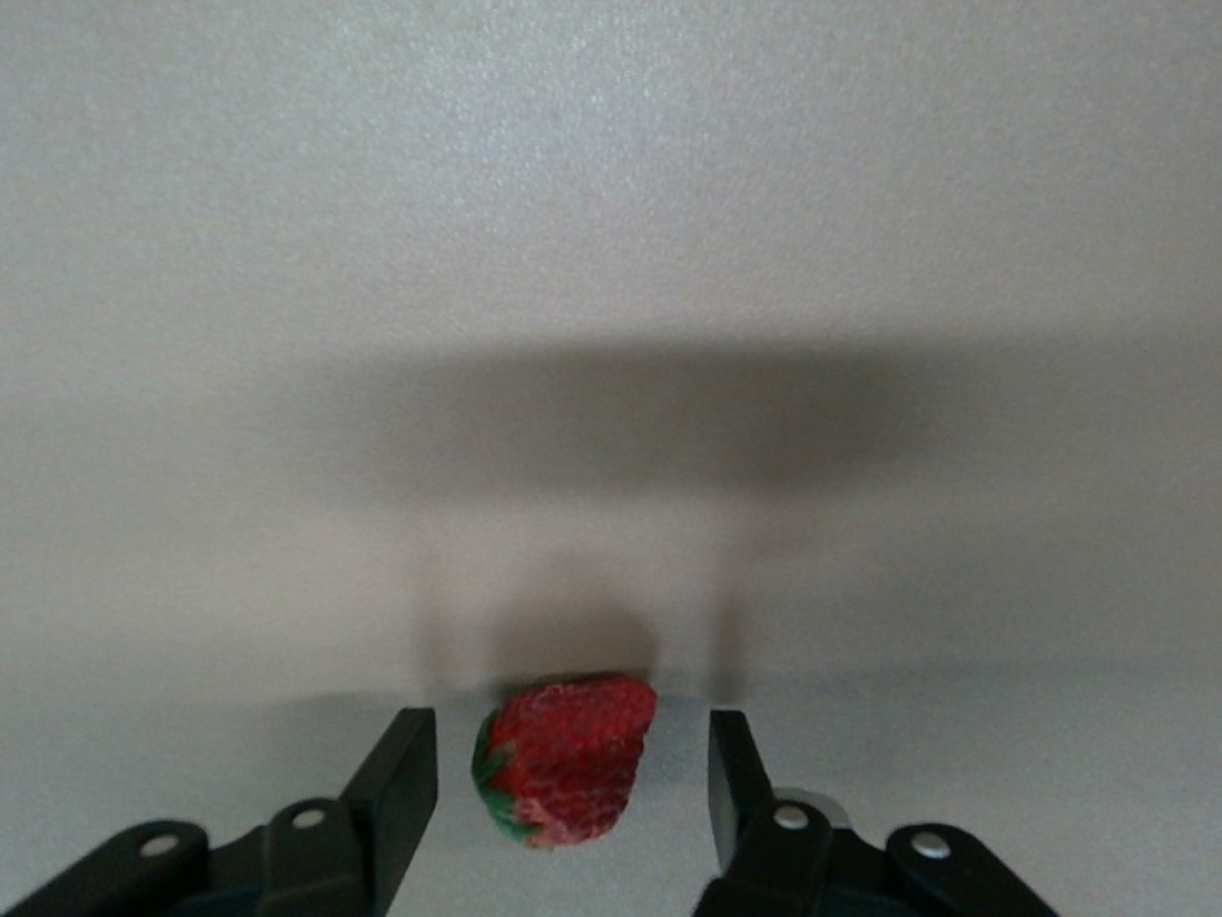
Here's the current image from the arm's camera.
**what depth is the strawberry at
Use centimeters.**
14.2 cm.

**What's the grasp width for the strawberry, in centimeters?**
3.3 cm.

